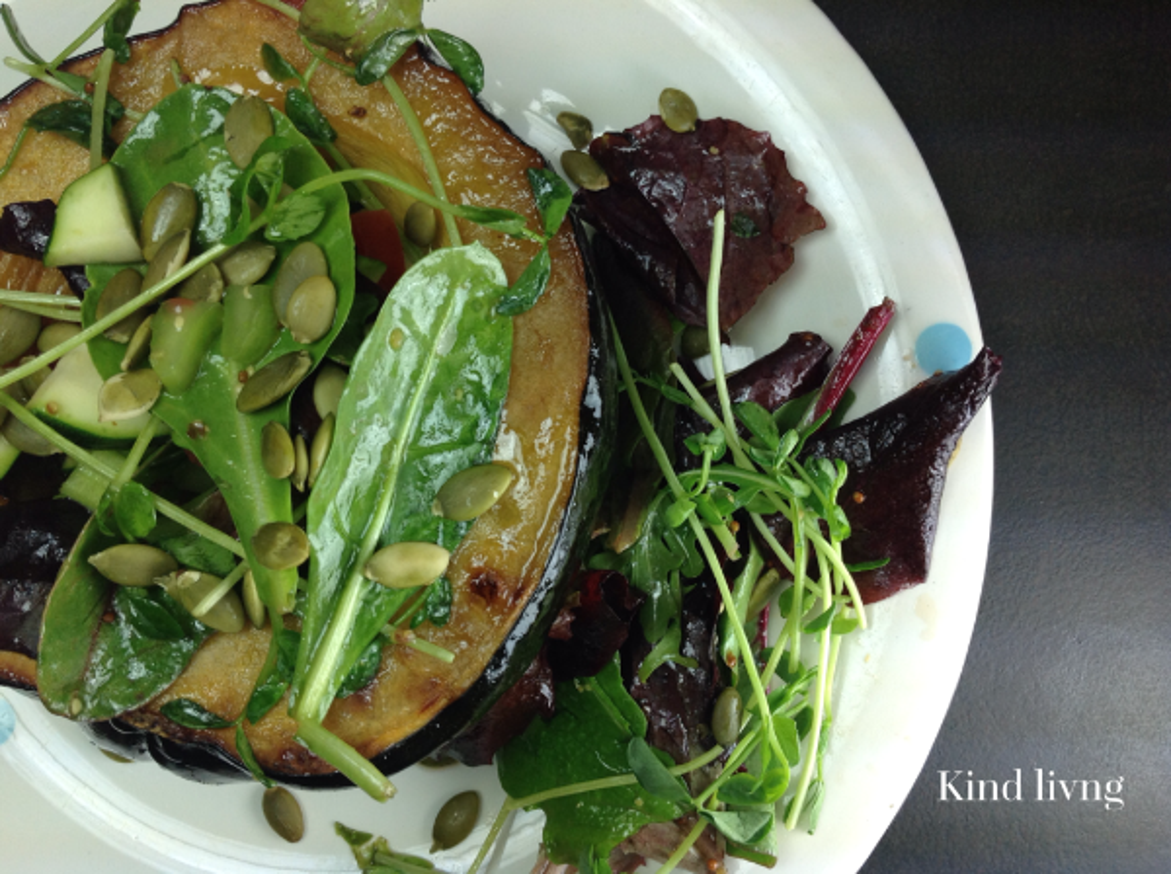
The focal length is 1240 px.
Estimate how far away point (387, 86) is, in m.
0.181
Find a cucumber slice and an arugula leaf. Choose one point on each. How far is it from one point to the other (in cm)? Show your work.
Cucumber slice: at (80, 404), depth ≈ 19.0 cm
Arugula leaf: at (582, 761), depth ≈ 21.3 cm
Difference across the image ≈ 9.8 cm
Depth difference = 21.3 - 19.0 = 2.3 cm
Straight-line distance = √(difference across the image² + depth difference²) = √(9.8² + 2.3²) = 10.1 cm
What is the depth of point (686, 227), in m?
0.215
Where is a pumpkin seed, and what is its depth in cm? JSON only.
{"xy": [133, 564], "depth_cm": 18.5}
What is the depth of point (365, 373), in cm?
17.2
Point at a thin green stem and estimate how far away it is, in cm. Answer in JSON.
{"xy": [424, 153], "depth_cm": 17.9}
